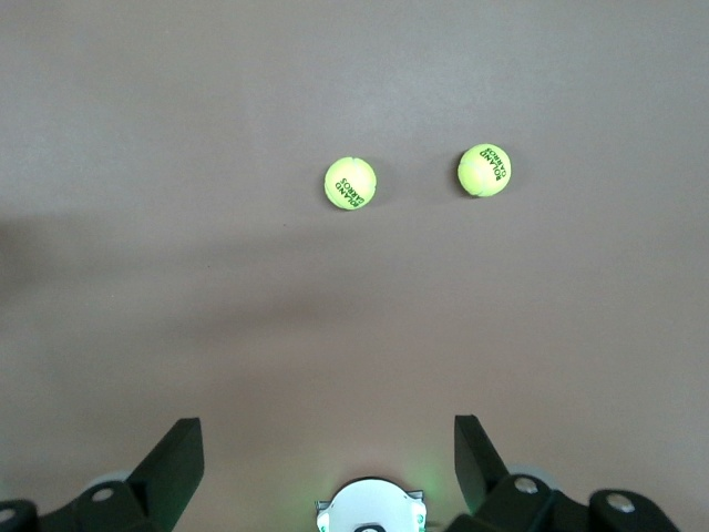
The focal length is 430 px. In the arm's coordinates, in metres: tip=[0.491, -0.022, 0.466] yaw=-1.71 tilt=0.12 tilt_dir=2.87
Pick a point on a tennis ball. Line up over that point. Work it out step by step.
Tennis ball: at (350, 180)
Where the gripper would land: (351, 231)
Gap right in the image ≈ 0.001 m
Gap up in the image ≈ 0.076 m
Image right, in the arm's axes = (cos(yaw), sin(yaw)) = (cos(-1.71), sin(-1.71)) = (-0.139, -0.990)
Image up, in the arm's axes = (-sin(yaw), cos(yaw)) = (0.990, -0.139)
Move = gap right × image right + gap up × image up = 0.001 × (-0.139, -0.990) + 0.076 × (0.990, -0.139) = (0.075, -0.012) m
New position = tip + move = (0.491, -0.022) + (0.075, -0.012) = (0.566, -0.034) m
Distance to move = √(0.075² + (-0.012)²) = 0.076 m
Lined up to begin with (within 0.02 m)? 0.076 ≥ 0.02, so no
